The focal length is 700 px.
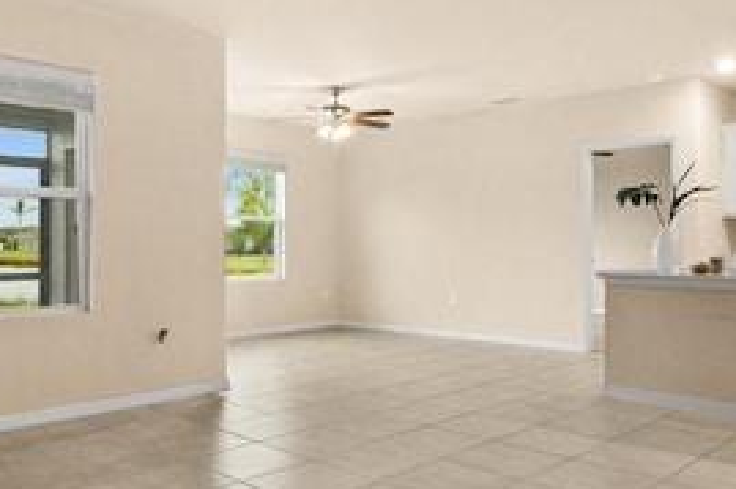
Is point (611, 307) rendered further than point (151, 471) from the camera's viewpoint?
Yes

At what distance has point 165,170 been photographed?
4.93 meters

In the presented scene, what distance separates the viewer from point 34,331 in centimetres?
429

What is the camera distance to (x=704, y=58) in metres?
5.79

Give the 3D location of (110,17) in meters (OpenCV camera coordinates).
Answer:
(-1.72, -1.51, 4.62)

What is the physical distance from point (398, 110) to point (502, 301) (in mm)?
2452

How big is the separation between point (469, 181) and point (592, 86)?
1.85 meters

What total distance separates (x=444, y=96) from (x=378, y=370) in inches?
116

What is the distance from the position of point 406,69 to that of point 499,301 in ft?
9.70

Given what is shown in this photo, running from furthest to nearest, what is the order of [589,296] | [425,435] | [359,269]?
[359,269] → [589,296] → [425,435]

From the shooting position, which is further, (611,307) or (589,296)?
(589,296)

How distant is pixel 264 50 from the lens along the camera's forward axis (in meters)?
5.59

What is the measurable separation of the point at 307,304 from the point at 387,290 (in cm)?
104

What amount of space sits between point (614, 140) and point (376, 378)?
3.39 m

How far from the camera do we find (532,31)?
202 inches

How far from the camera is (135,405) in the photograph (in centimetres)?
471

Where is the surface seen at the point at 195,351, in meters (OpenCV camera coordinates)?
(-1.27, 0.79, 5.10)

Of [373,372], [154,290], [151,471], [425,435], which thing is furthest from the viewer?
[373,372]

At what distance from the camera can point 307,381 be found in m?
5.66

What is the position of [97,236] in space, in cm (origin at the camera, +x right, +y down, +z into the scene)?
(-179, -5, 456)

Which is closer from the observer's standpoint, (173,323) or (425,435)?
(425,435)

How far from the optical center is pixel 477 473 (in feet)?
11.0

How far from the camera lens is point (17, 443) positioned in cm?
383
